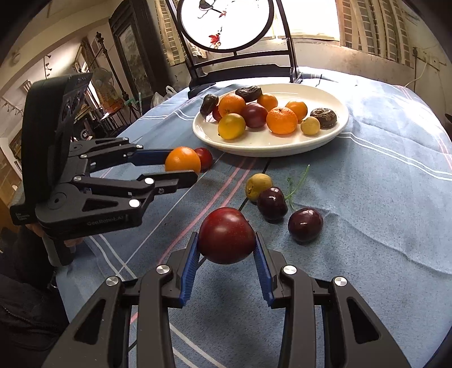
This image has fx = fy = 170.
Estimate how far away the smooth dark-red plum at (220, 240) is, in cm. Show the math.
Actual span ~ 3.6 cm
Edge pixels: (202, 255), (247, 220)
Span in the image = sqrt((247 - 202)**2 + (255 - 220)**2) = 57 px
Distance = focal length * actual span / span in the image = 170 * 3.6 / 57 = 10.7 cm
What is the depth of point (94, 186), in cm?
10.0
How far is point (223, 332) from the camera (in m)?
0.098
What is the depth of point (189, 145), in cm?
28.1
